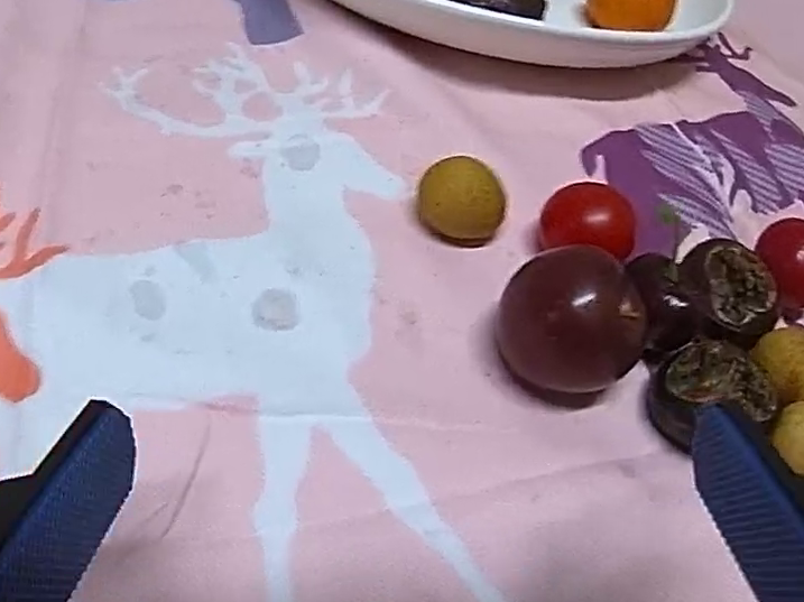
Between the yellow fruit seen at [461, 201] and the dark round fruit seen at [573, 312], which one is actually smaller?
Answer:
yellow fruit
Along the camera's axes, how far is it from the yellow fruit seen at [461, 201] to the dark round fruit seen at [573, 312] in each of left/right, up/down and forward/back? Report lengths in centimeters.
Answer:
right 2.5, down 2.8 and back 4.0
